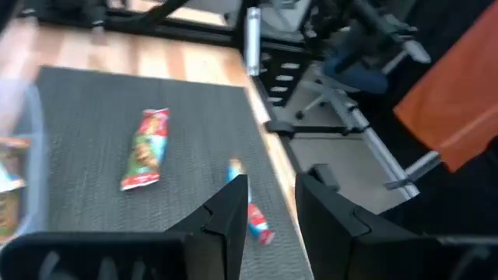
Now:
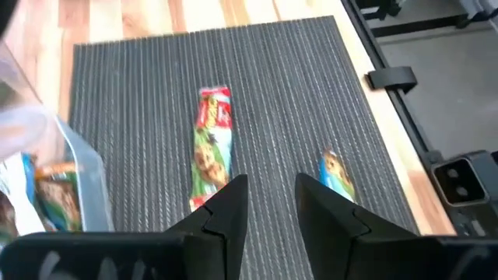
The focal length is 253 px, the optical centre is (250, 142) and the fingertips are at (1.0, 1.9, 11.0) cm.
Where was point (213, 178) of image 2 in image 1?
[147, 163]
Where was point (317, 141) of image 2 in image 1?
[228, 155]
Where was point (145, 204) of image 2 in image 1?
[84, 180]
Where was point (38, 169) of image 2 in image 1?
out of view
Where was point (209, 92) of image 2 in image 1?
[152, 112]
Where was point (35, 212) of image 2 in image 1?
out of view
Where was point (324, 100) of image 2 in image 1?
[235, 132]
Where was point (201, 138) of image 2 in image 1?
[141, 139]
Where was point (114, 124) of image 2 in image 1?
[67, 122]
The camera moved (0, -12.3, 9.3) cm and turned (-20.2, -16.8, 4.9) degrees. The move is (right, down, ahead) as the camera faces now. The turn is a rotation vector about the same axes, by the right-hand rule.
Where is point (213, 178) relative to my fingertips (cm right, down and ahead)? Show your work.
Match in image 1: (147, 163)
Lens distortion: small
Corrected for the turn = (147, 163) rotated by (20.2, 16.8, -4.9) degrees = (223, 79)
Disparity in y = 79 - 178 = -99 px
Pixels from centre = 79 - 142 = -63 px
Depth = (focal length · move down - pixels from centre · move ahead) / disparity = (253 · (-12.3) - (-63) · 9.3) / (-99) = (-3111.9 - (-585.9)) / (-99) = -2526 / (-99) = 25.5 cm
Right of the camera = (x - centre x) · depth / focal length = (213 - 250) · 25.5 / 253 = -3.7 cm
Down from the camera = (y - centre y) · depth / focal length = (178 - 142) · 25.5 / 253 = 3.6 cm
Offset = (right, down, depth) - fingertips = (-3.7, 3.6, 25.5) - (1.0, 1.9, 11.0) = (-4.7, 1.7, 14.5) cm
Between the fingers? no
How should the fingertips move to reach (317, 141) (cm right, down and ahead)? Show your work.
Match in image 1: (228, 155)
Lens distortion: small
Corrected for the turn = (228, 155) rotated by (20.2, 16.8, -4.9) degrees = (302, 61)
Disparity in y = 61 - 141 = -80 px
Pixels from centre = 61 - 142 = -81 px
Depth = (focal length · move down - pixels from centre · move ahead) / disparity = (253 · (-12.3) - (-81) · 9.3) / (-80) = (-3111.9 - (-753.3)) / (-80) = -2358.6 / (-80) = 29.5 cm
Right of the camera = (x - centre x) · depth / focal length = (317 - 250) · 29.5 / 253 = 7.8 cm
Down from the camera = (y - centre y) · depth / focal length = (141 - 142) · 29.5 / 253 = -0.1 cm
Offset = (right, down, depth) - fingertips = (7.8, -0.1, 29.5) - (1.0, 1.9, 11.0) = (6.8, -2.0, 18.5) cm
Between the fingers? no
